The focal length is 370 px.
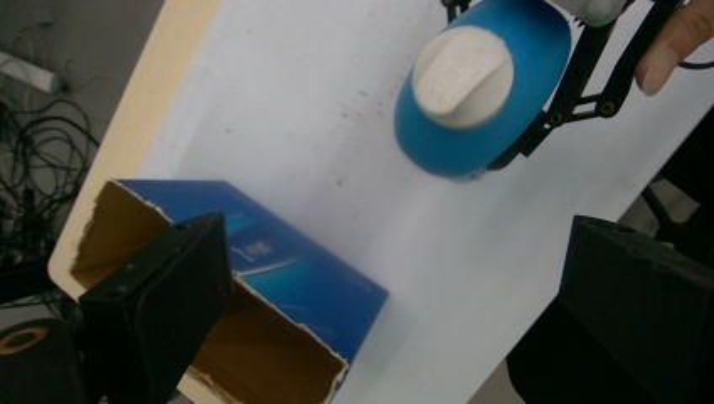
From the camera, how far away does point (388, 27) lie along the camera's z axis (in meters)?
0.396

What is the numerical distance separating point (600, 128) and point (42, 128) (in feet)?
6.424

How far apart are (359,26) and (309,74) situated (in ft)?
0.255

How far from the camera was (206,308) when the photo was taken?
3.32 inches

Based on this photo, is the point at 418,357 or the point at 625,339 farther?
the point at 418,357

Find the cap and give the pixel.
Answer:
[462, 76]

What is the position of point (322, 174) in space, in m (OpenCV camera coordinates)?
(-0.041, -0.033, 0.427)

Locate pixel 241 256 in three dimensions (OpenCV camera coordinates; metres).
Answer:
(-0.098, 0.046, 0.310)

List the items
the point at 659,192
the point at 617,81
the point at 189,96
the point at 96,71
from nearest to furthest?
the point at 617,81 < the point at 189,96 < the point at 659,192 < the point at 96,71

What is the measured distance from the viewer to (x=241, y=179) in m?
0.454

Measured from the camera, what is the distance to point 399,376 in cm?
42.5

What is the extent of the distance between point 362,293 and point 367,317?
0.132 ft

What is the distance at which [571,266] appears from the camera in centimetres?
9.2

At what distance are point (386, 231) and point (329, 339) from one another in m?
0.166

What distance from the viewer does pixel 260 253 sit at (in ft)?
1.101

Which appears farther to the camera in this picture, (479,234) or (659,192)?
(659,192)

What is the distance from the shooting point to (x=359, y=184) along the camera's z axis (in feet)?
1.370

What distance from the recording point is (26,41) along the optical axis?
150.3cm
